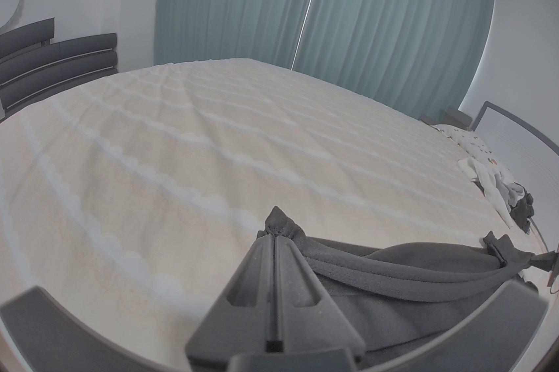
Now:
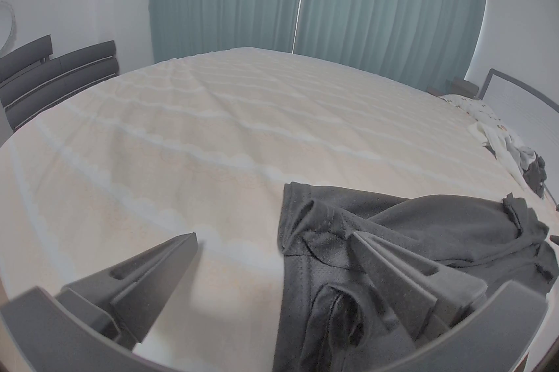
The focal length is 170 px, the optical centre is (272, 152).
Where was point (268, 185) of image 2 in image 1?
[239, 236]
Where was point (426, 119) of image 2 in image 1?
[418, 153]
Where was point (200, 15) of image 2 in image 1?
[205, 20]
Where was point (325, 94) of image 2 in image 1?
[318, 121]
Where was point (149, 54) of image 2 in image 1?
[150, 52]
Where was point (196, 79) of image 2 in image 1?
[186, 92]
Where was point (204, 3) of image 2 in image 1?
[210, 8]
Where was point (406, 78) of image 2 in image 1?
[401, 104]
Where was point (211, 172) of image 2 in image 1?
[181, 213]
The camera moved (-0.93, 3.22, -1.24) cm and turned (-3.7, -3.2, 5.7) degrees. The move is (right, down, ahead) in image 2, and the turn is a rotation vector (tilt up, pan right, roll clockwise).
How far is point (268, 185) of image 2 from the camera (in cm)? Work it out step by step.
In image 1: (239, 236)
Lens distortion: too large to triangulate
Depth ≈ 14.7 cm
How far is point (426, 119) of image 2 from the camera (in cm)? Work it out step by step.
In image 1: (418, 153)
Lens distortion: too large to triangulate
Depth ≈ 39.2 cm
